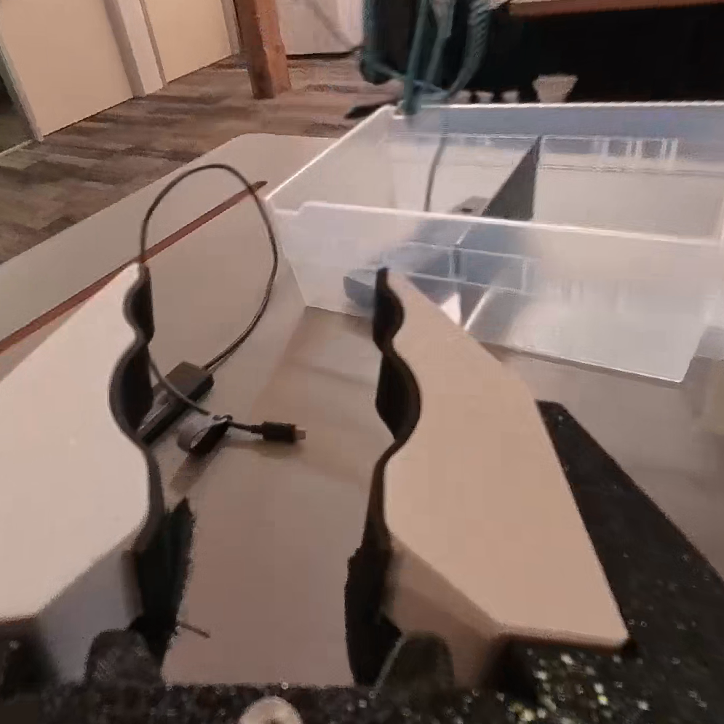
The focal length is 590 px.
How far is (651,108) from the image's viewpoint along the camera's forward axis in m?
0.477

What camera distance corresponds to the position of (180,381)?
409 mm

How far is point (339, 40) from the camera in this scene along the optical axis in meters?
4.270

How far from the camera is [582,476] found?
8.6cm

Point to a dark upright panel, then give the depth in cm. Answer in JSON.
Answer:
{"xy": [515, 191], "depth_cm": 48.6}

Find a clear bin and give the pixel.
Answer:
[700, 160]

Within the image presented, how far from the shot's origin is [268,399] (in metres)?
0.405

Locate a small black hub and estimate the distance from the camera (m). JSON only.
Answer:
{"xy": [174, 394], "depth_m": 0.395}

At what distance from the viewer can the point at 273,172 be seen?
74.3 centimetres

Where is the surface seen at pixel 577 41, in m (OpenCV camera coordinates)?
(0.597, -0.950, 1.799)

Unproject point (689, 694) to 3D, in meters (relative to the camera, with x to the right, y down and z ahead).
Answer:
(0.030, 0.031, 0.065)

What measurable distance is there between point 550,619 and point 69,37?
476.3cm

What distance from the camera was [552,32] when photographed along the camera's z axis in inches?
70.61

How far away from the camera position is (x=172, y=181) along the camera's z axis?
0.724 m
